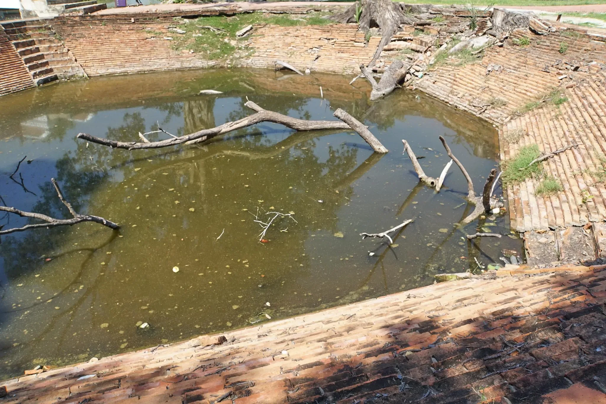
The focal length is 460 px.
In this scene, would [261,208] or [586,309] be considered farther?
[261,208]

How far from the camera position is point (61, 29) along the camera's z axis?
807 inches

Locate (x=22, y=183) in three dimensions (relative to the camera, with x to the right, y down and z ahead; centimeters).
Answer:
(-681, -45, 1104)

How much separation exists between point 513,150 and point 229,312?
349 inches

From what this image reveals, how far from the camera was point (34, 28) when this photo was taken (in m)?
20.0

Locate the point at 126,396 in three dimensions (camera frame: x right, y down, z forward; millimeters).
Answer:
(-1501, 1653, 3873)

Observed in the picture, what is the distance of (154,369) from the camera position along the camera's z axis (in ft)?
14.5

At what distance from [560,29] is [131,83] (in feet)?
55.2

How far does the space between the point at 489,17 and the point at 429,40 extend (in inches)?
100

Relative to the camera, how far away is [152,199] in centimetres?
1030

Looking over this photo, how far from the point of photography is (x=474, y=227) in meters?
9.21

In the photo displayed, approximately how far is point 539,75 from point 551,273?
11.4 m

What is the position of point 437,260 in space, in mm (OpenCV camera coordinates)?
(2435, 1050, 8250)

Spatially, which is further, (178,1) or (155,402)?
(178,1)

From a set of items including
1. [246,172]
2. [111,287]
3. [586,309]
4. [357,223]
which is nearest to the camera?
[586,309]

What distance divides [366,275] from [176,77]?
52.1 feet

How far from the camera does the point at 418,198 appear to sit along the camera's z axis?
1029cm

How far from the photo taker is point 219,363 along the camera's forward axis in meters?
4.43

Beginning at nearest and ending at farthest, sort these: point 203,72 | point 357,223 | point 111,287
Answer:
point 111,287 < point 357,223 < point 203,72

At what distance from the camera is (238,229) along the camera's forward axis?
9.14m

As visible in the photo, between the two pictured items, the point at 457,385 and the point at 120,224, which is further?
the point at 120,224

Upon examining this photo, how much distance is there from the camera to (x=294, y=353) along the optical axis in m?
4.45

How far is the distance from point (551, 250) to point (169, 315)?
6.53 metres
